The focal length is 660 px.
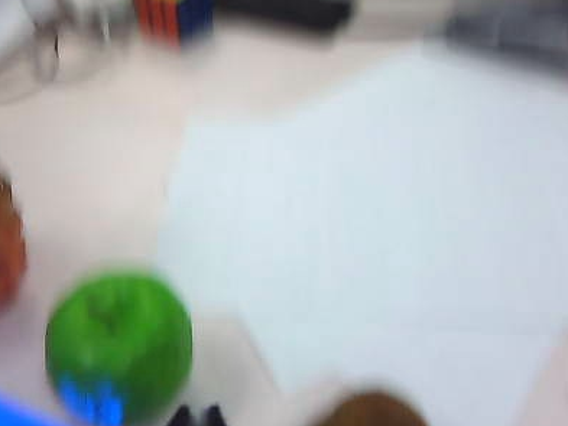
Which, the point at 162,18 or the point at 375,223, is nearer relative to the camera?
the point at 375,223

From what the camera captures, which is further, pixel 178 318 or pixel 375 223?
pixel 375 223

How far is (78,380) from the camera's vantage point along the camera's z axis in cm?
33.6

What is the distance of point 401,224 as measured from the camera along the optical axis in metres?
0.48

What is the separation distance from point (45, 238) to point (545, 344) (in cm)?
34.3

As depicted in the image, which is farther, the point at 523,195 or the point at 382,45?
the point at 382,45

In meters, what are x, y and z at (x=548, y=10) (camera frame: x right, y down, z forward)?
(0.249, -0.191, 0.620)

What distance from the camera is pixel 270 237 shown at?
47.6cm

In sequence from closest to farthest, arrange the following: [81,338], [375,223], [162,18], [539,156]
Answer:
[81,338], [375,223], [539,156], [162,18]

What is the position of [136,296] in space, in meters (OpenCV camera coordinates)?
(-0.079, 0.045, 0.353)

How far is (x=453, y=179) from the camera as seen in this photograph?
0.52 metres

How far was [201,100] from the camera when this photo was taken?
597 millimetres

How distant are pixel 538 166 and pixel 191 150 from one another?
0.914ft

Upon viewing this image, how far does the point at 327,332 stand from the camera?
41.9 centimetres

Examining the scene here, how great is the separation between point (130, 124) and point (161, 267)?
0.17 m

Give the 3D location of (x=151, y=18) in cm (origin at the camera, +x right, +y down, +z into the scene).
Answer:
(-13.8, -20.3, 66.5)

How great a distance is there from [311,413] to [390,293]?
0.326ft

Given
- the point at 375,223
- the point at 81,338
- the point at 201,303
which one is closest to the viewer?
the point at 81,338

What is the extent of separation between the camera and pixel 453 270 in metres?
0.45

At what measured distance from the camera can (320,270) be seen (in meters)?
0.45

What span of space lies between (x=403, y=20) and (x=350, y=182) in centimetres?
26.5

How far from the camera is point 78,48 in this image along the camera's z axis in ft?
2.18

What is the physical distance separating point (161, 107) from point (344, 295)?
26.2cm
